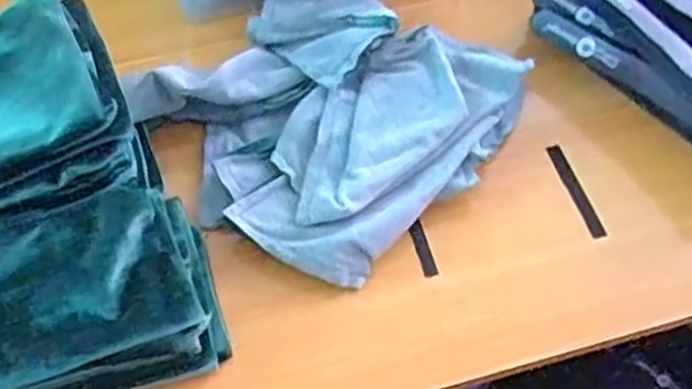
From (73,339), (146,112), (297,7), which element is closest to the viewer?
(73,339)

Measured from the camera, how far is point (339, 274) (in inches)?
17.82

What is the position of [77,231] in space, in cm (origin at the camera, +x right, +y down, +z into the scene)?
(-15.0, 2.1, 41.6)

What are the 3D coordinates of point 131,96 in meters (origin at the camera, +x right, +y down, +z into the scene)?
(-0.137, -0.063, 0.477)

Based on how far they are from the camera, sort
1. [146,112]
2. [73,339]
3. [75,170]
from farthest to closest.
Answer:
[146,112] → [75,170] → [73,339]

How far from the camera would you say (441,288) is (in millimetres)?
465

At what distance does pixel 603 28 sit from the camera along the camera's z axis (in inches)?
20.89

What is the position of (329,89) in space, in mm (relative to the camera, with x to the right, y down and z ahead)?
(-11, -69, 493)

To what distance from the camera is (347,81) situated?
1.653ft

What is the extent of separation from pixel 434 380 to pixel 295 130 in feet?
0.593

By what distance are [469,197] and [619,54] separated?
0.145m

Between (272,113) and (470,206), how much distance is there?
5.91 inches

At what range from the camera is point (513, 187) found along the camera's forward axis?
508mm

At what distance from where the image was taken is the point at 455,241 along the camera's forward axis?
19.08 inches

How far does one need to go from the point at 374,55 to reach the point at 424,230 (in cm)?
12.3

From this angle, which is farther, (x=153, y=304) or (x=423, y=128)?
(x=423, y=128)

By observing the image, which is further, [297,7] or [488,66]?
[297,7]

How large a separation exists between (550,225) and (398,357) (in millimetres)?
135

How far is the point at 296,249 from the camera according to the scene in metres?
0.455

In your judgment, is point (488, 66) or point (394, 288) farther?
point (488, 66)

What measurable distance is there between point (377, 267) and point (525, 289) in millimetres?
92

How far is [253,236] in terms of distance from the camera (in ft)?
1.498

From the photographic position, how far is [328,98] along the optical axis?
49.9 cm
